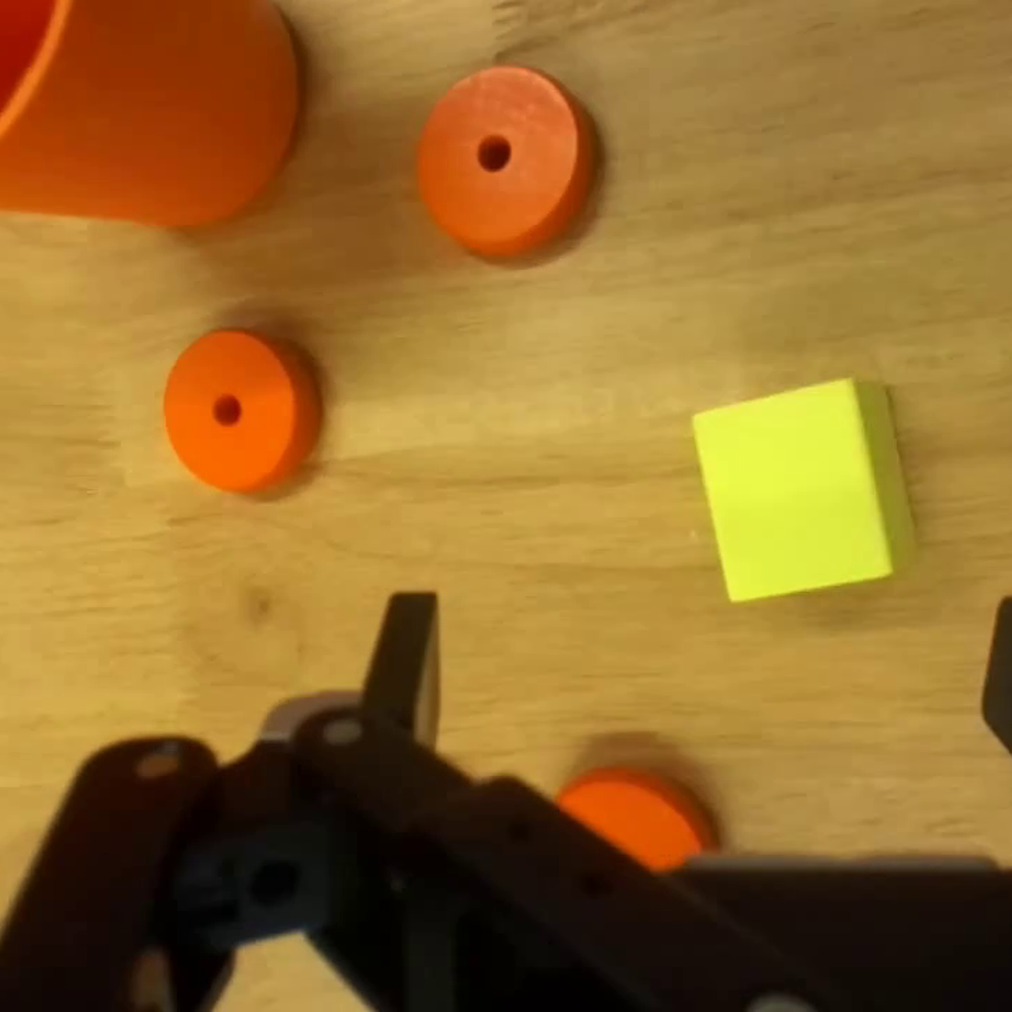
Q: If a robot asked for the rightmost of the bright yellow cube-shaped block at 792,447 and the orange disc at 505,163 picked the bright yellow cube-shaped block at 792,447, did it make a mistake?
A: No.
Q: From the point of view of a person staring straight into this camera, is the tapered orange cup at 61,107 toward their right or left?
A: Right.
Q: If the tapered orange cup at 61,107 tows the orange disc at 505,163 behind it, which way is the pair heading in the image, right or left?
A: Left.
